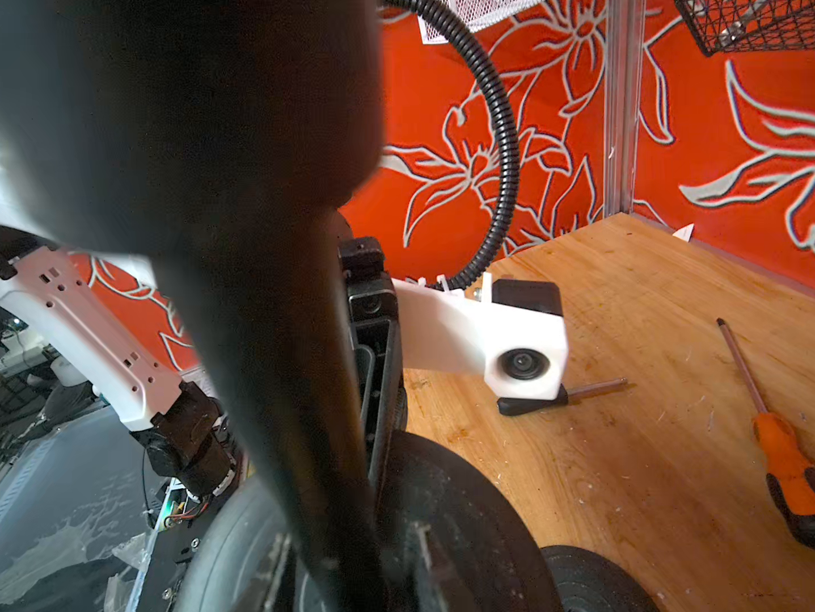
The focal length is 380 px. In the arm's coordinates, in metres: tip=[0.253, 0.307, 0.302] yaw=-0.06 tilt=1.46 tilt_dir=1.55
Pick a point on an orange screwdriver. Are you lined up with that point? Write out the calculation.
Orange screwdriver: at (785, 457)
Where the gripper would land if it went straight down: below the image
Error right in the image ≈ 0.283 m
Error up in the image ≈ 0.155 m
Image right, in the arm's axes = (cos(yaw), sin(yaw)) = (cos(-0.06), sin(-0.06)) = (0.998, -0.060)
Image up, in the arm's axes = (-sin(yaw), cos(yaw)) = (0.060, 0.998)
Move = error right · image right + error up · image up = 0.283 · (0.998, -0.060) + 0.155 · (0.060, 0.998) = (0.292, 0.138) m
Target = tip + move = (0.253, 0.307) + (0.292, 0.138) = (0.545, 0.445) m
Distance to move = √(0.292² + 0.138²) = 0.323 m
Lined up (within 0.02 m)? 0.323 ≥ 0.02, so no
